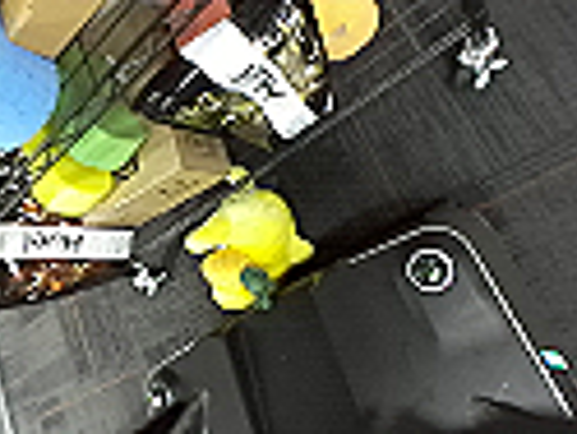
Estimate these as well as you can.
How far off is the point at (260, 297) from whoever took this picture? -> 0.705 metres
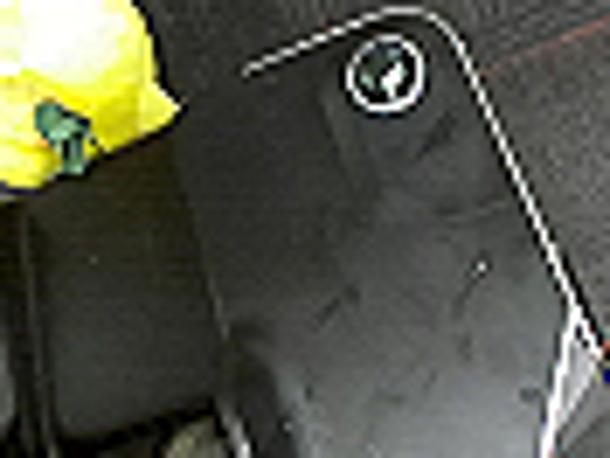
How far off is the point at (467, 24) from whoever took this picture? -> 0.705 metres
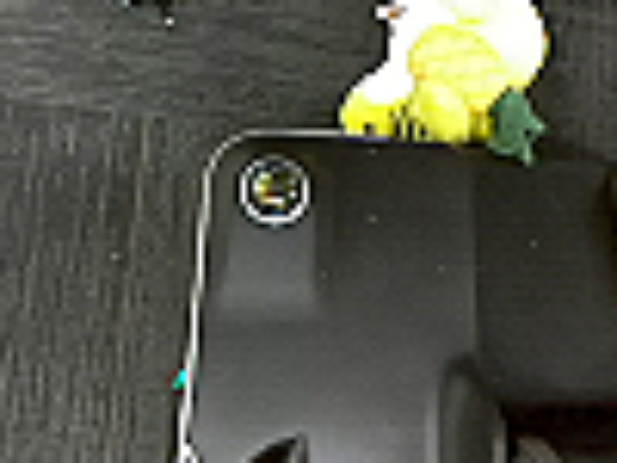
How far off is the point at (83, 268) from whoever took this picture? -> 0.698 metres
